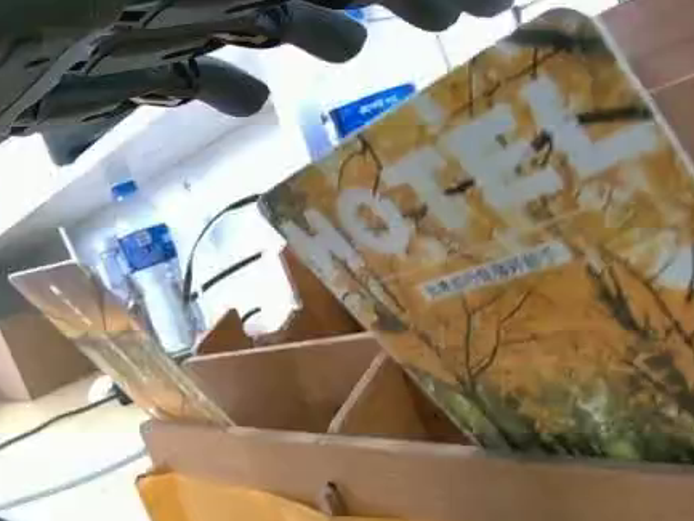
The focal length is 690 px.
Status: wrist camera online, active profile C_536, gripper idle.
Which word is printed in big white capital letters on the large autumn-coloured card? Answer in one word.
HOTEL

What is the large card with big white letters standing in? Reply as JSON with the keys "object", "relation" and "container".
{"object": "large card with white letters", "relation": "in", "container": "brown organizer with compartments"}

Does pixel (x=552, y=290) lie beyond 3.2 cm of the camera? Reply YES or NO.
YES.

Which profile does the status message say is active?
Profile C_536

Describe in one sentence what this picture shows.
Dark robotic fingers hang above a brown divided organizer holding a large orange card with white lettering and a smaller card, with a clear blue-labelled bottle and cables behind.

